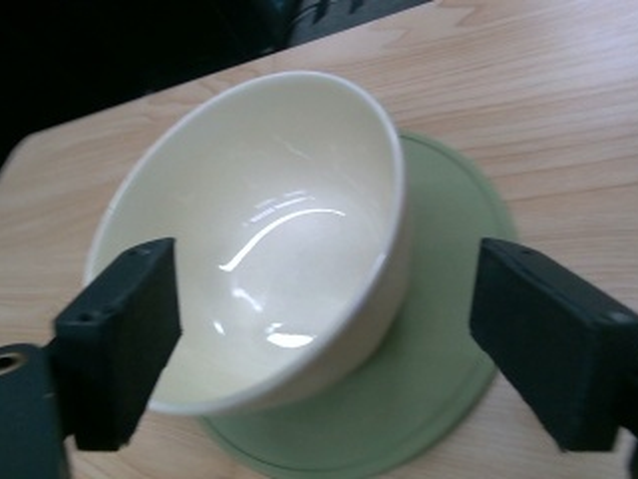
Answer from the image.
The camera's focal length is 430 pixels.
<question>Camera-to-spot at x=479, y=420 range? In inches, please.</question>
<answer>5.5</answer>
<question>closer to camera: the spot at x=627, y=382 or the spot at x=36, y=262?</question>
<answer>spot at x=627, y=382</answer>
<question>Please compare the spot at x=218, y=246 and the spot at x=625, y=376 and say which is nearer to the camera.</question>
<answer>spot at x=625, y=376</answer>
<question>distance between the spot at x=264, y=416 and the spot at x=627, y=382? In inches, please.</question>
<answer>5.3</answer>
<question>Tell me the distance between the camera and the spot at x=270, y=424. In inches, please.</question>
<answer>6.6</answer>
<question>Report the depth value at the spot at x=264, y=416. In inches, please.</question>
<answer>6.7</answer>
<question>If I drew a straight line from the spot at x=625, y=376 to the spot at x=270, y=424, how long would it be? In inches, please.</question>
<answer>5.2</answer>
